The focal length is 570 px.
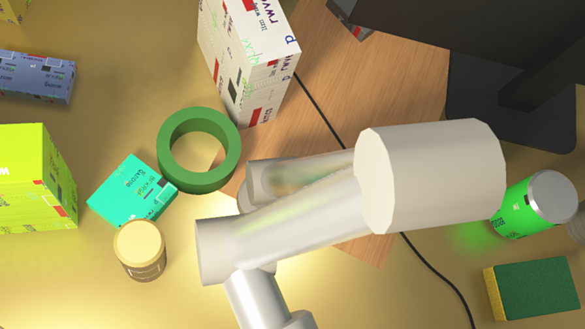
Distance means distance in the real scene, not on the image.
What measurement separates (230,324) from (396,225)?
49.4cm

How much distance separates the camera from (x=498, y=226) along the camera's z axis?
2.680 ft

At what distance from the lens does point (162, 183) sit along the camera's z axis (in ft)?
2.396

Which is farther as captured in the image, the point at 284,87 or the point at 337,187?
the point at 284,87

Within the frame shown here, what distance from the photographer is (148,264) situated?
598 millimetres

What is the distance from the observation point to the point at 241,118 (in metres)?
0.762

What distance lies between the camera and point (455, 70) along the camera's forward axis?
2.948 ft

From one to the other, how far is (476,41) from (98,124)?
535 mm

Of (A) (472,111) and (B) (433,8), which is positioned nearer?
(B) (433,8)

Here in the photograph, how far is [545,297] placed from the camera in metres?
0.774

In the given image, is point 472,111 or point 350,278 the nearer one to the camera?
point 350,278

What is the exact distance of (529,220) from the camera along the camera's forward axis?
0.755 metres

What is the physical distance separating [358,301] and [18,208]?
1.421 ft

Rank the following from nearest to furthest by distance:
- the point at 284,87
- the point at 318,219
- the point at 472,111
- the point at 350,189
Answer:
the point at 350,189, the point at 318,219, the point at 284,87, the point at 472,111

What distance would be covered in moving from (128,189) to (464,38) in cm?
49.8

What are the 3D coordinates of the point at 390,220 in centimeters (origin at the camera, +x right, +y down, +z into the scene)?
(4.7, 2.7, 27.1)

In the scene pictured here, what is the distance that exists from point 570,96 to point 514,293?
0.360 m

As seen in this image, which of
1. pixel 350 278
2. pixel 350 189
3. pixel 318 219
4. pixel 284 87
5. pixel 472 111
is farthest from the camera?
pixel 472 111

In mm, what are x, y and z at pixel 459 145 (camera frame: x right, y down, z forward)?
(81, -9, 275)

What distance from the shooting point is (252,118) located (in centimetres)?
78.0

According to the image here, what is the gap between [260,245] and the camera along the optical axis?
0.396m

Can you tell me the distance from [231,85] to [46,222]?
0.919ft

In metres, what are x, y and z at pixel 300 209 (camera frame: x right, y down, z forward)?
(0.005, 0.028, 0.354)
